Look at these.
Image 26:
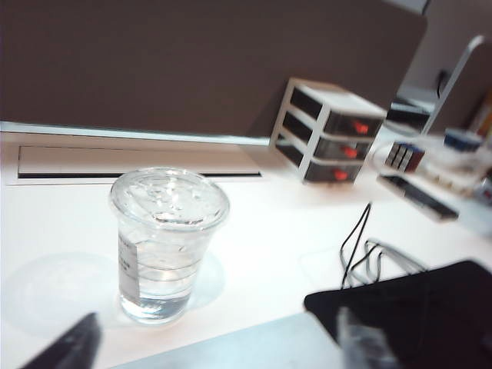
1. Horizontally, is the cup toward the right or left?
left
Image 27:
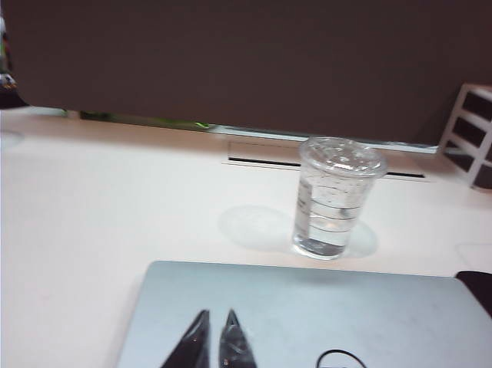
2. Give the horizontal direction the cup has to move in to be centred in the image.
left
